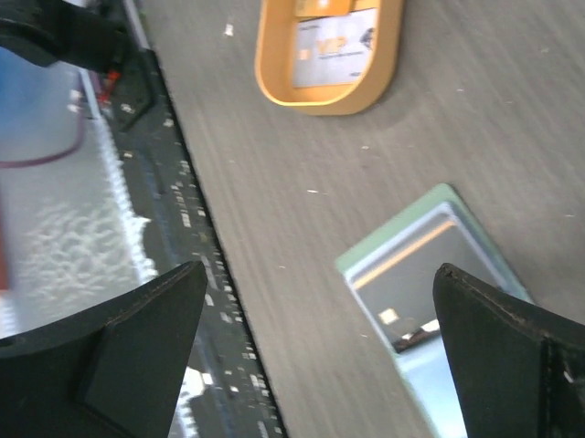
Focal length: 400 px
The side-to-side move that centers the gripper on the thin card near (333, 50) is 1 centimetre right.
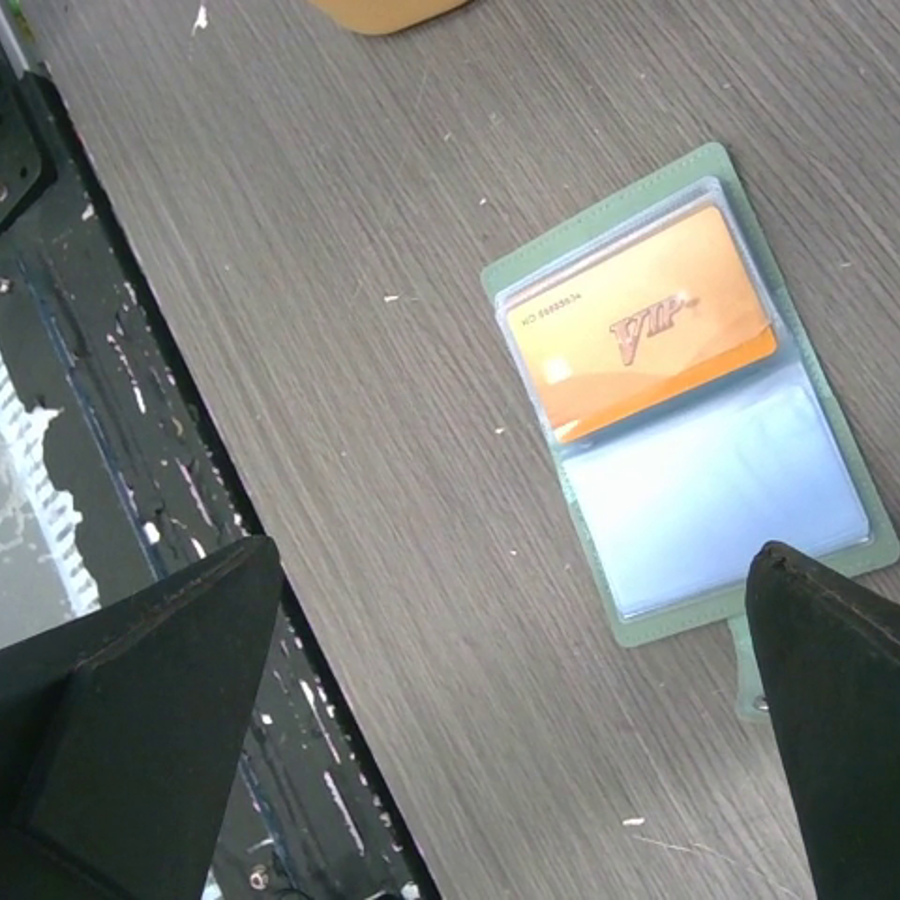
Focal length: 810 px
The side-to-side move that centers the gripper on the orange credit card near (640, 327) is 4 centimetres right.
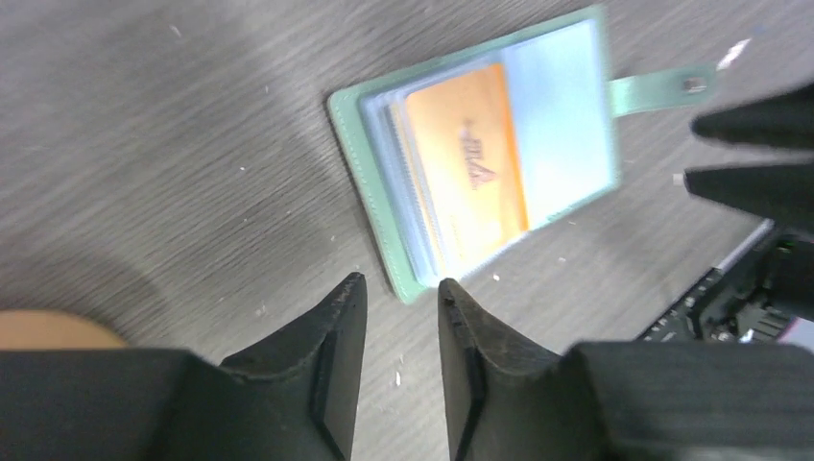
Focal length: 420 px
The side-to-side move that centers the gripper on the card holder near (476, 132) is 3 centimetres right.
